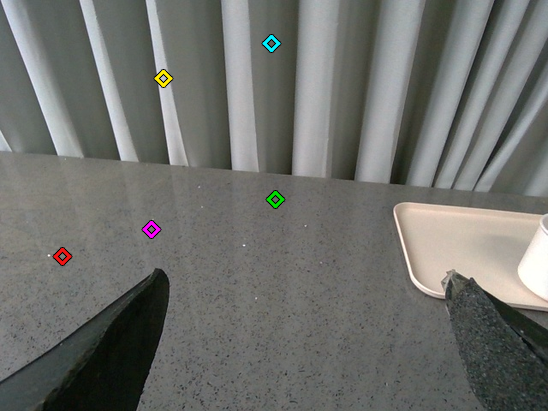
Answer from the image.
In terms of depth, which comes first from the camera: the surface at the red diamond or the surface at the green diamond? In this photo, of the surface at the red diamond and the surface at the green diamond, the one closer to the camera is the surface at the red diamond.
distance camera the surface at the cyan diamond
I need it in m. Looking through the camera, the surface at the cyan diamond is about 0.587 metres away.
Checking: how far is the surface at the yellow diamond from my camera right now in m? Seen from the camera, the surface at the yellow diamond lies at a depth of 0.611 metres.
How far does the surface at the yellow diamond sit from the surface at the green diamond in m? The vector from the surface at the green diamond to the surface at the yellow diamond has a length of 0.297 metres.
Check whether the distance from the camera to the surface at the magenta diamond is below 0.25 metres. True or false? False.
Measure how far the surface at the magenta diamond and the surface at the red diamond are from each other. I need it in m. A straight line from the surface at the magenta diamond to the surface at the red diamond would be 0.126 metres long.
